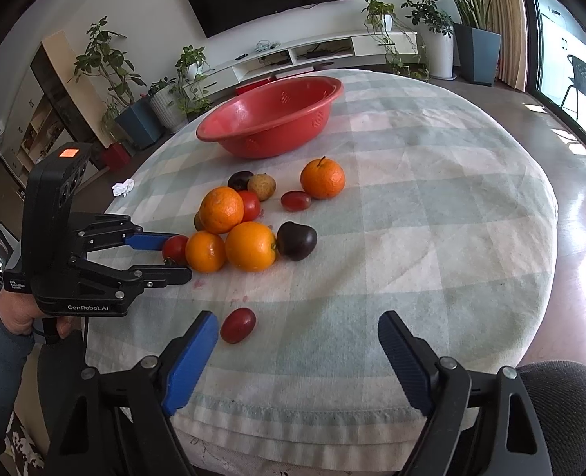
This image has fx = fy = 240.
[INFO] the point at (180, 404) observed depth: 6 centimeters.
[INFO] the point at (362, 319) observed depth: 14 centimeters.
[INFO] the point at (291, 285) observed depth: 17 centimeters.
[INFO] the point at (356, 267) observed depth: 16 centimeters.
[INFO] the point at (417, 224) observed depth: 17 centimeters.
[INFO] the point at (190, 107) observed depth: 187 centimeters.
